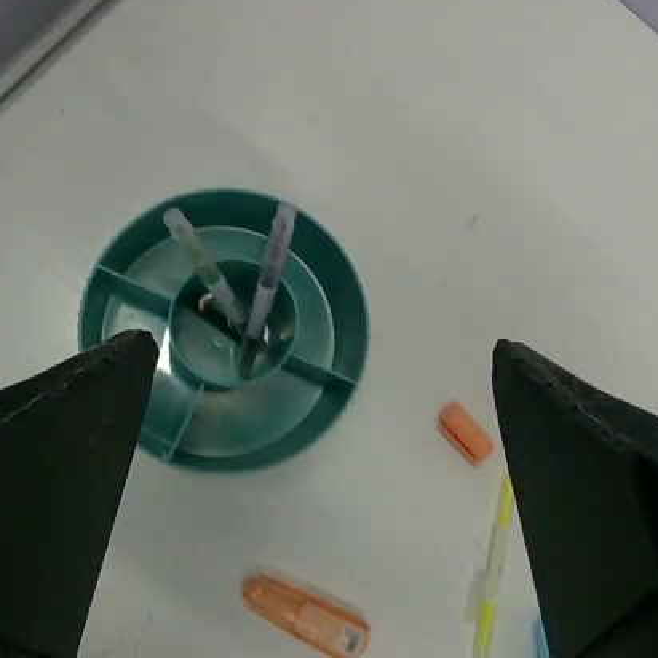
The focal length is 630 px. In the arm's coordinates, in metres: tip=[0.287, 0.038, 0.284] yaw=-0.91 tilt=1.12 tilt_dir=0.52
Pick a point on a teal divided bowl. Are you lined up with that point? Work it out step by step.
Teal divided bowl: pixel (225, 411)
Where the gripper would land if lowered vertically: (221, 393)
Offset right in the picture ~ 0.004 m
Offset up in the picture ~ -0.011 m
Picture right, in the arm's axes = (cos(yaw), sin(yaw)) = (cos(-0.91), sin(-0.91)) = (0.614, -0.790)
Picture up, in the arm's axes = (-sin(yaw), cos(yaw)) = (0.790, 0.614)
Move = offset right * picture right + offset up * picture up = 0.004 * (0.614, -0.790) + (-0.011) * (0.790, 0.614) = (-0.006, -0.010) m
New position = tip + move = (0.287, 0.038) + (-0.006, -0.010) = (0.281, 0.028) m
Length of the move = sqrt((-0.006)**2 + (-0.010)**2) = 0.012 m
Lined up (within 0.02 m)? 0.012 < 0.02, so yes
